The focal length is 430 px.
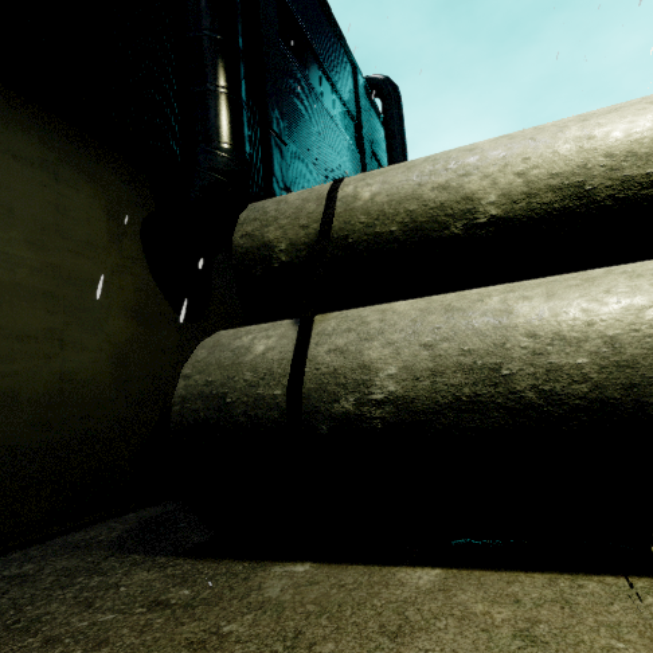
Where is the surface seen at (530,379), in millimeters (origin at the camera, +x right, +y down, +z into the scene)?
(1266, 331, 2556)

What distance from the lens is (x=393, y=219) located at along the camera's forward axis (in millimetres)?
4131

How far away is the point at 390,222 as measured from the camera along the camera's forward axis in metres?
4.14

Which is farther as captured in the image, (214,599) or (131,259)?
(131,259)

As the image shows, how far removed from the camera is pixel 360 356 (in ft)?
10.3

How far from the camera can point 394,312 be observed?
340 centimetres

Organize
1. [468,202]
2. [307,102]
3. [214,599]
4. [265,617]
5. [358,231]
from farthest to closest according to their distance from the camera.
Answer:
[307,102] > [358,231] > [468,202] > [214,599] > [265,617]

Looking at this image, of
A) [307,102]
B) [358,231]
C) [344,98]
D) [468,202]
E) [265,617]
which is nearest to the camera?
[265,617]

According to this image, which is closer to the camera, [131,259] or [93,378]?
[93,378]

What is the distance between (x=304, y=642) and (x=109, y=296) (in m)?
5.15

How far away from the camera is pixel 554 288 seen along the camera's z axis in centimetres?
293

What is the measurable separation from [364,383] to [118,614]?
2.04m

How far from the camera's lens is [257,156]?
402 inches

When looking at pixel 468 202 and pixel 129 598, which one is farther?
pixel 468 202

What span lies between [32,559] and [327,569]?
2755mm

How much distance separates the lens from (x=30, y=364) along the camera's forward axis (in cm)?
483

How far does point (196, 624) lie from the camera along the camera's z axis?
2263 millimetres

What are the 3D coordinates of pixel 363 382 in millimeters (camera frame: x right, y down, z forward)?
(271, 401, 3008)

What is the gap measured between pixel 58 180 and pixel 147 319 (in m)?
1.95

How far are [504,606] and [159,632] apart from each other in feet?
5.97

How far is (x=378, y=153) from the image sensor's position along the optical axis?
70.6 ft

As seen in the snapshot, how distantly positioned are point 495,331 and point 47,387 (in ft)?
15.6

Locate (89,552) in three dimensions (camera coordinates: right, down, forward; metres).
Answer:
(-2.08, 2.00, 3.80)
